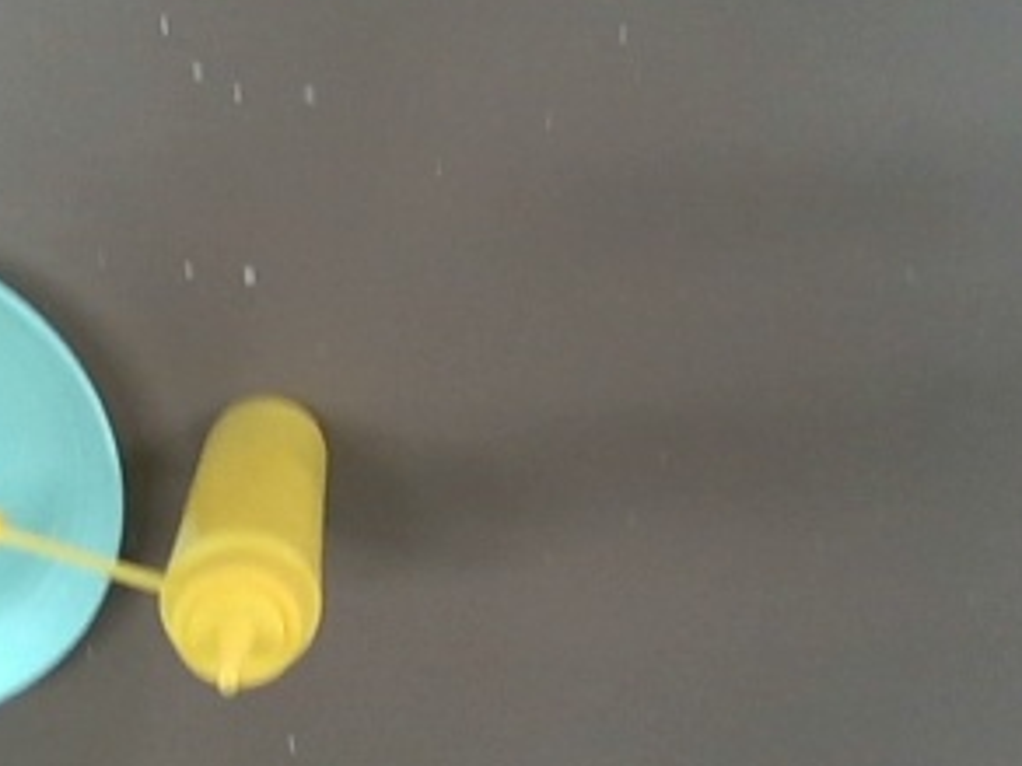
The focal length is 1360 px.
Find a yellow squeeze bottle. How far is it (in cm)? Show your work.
Position in the image: (243, 582)
Endpoints: (178, 543), (321, 548)
Size in pixels = √((321 − 178)² + (548 − 543)²) = 143 px
Real size ≈ 4.5 cm
Distance = focal length × real size ÷ size in pixels = 1360 × 4.5 ÷ 143 = 42.8 cm
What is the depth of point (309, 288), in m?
0.52
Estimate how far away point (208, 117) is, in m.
0.50
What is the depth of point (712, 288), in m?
0.52
